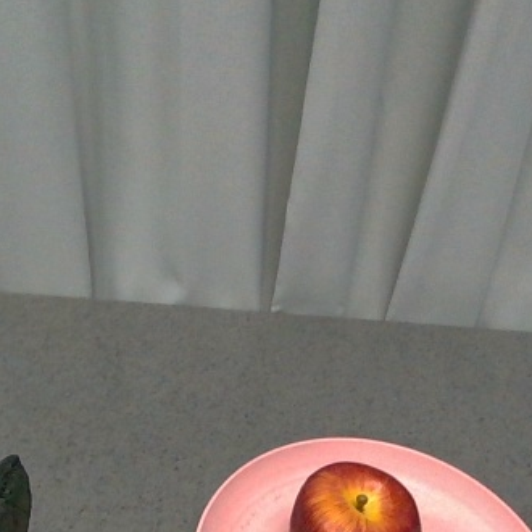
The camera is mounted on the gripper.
the apple distance (gripper tips):
27.9 cm
